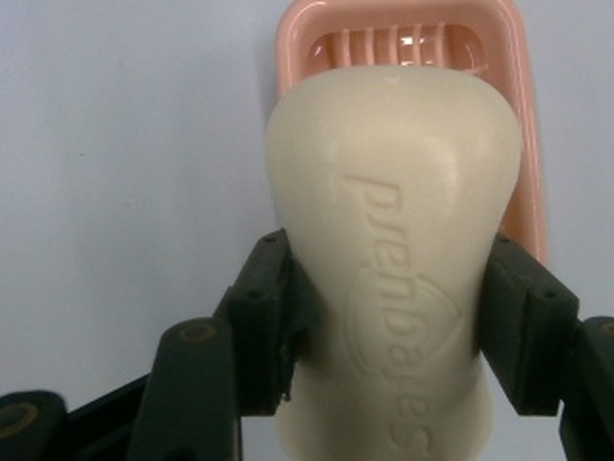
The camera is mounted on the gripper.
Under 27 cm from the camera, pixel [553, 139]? yes
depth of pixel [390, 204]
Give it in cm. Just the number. 7.6
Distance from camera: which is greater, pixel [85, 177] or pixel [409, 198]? pixel [85, 177]
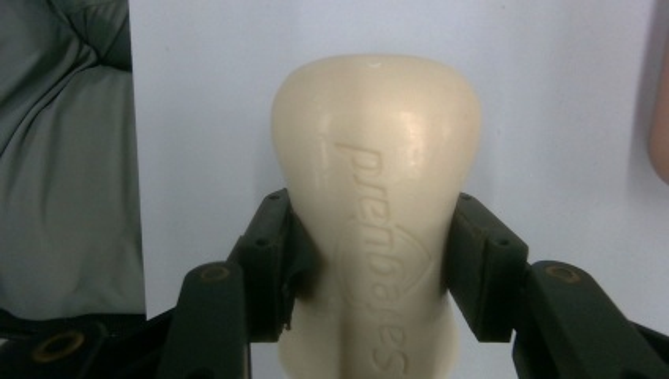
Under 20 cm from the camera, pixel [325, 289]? yes
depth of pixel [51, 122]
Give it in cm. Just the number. 20.2
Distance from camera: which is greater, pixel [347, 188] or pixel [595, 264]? pixel [595, 264]
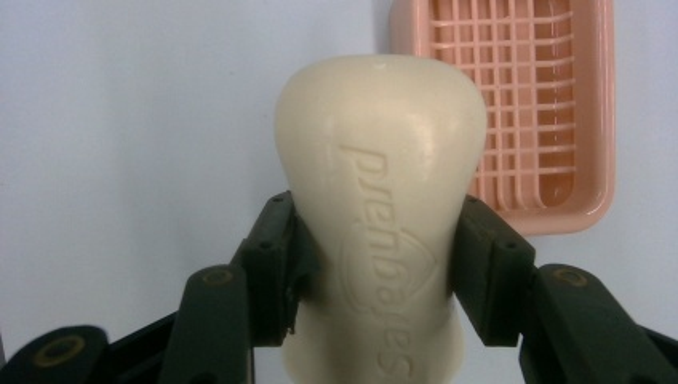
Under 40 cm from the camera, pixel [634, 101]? yes
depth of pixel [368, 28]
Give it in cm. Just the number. 16.5
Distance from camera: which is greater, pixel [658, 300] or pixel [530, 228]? pixel [658, 300]
